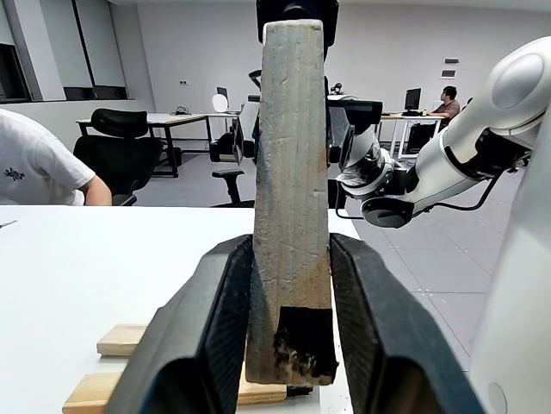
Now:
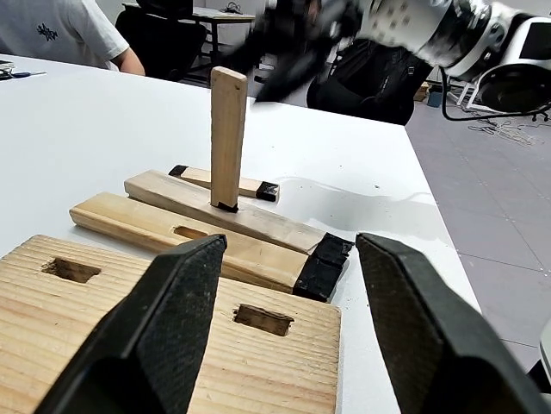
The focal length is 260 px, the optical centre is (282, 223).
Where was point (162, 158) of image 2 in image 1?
[144, 295]
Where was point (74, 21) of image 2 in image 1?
[42, 163]
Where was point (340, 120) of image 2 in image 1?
hidden
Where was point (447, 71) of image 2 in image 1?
[358, 191]
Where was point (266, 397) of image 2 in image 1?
out of view
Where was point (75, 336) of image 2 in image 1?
out of view
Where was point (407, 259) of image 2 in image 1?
on the gripper
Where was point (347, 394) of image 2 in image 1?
out of view
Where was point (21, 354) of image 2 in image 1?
out of view
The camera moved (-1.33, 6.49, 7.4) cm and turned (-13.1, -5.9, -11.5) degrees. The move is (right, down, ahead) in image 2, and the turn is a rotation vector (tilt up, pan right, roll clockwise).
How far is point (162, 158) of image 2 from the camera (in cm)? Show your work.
Match in image 1: (144, 295)
Lens distortion: small
Corrected for the turn = (144, 295) rotated by (13.1, 5.9, 11.5) degrees = (174, 208)
Shift in y = 208 − 158 = 50 px
Pixels from centre = 208 − 223 = -15 px
Depth = (focal length × move down − pixels from centre × move ahead) / shift = (260 × 6.49 − (-15) × 7.4) / 50 = (1687.4 − (-111)) / 50 = 1798.4 / 50 = 36.0 cm
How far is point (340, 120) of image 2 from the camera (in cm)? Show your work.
Match in image 1: hidden, so can't triangulate
Estimated depth ≈ 59.6 cm
